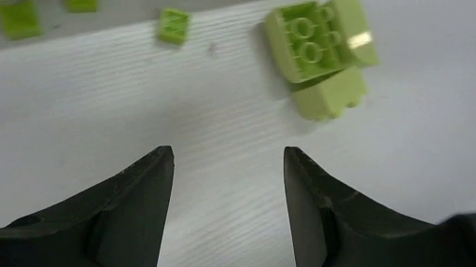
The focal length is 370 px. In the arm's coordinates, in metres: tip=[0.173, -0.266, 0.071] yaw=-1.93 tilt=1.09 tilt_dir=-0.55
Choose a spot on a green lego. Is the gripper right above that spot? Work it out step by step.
Green lego: pixel (20, 24)
Going straight down, the gripper lands at: (197, 161)
Gap right in the picture ≈ -0.094 m
Gap up in the picture ≈ 0.065 m
Picture right, in the arm's axes = (cos(yaw), sin(yaw)) = (cos(-1.93), sin(-1.93)) = (-0.352, -0.936)
Picture up, in the arm's axes = (-sin(yaw), cos(yaw)) = (0.936, -0.352)
Move = gap right × picture right + gap up × picture up = -0.094 × (-0.352, -0.936) + 0.065 × (0.936, -0.352) = (0.094, 0.065) m
Target = tip + move = (0.173, -0.266) + (0.094, 0.065) = (0.267, -0.201) m
Distance to move = √(0.094² + 0.065²) = 0.114 m
Lined up (within 0.02 m)? 0.114 ≥ 0.02, so no
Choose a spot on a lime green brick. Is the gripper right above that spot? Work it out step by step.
Lime green brick: pixel (80, 1)
Going straight down, the gripper lands at: (197, 161)
Gap right in the picture ≈ -0.067 m
Gap up in the picture ≈ 0.083 m
Picture right, in the arm's axes = (cos(yaw), sin(yaw)) = (cos(-1.93), sin(-1.93)) = (-0.352, -0.936)
Picture up, in the arm's axes = (-sin(yaw), cos(yaw)) = (0.936, -0.352)
Move = gap right × picture right + gap up × picture up = -0.067 × (-0.352, -0.936) + 0.083 × (0.936, -0.352) = (0.101, 0.033) m
Target = tip + move = (0.173, -0.266) + (0.101, 0.033) = (0.274, -0.233) m
Distance to move = √(0.101² + 0.033²) = 0.106 m
Lined up (within 0.02 m)? 0.106 ≥ 0.02, so no
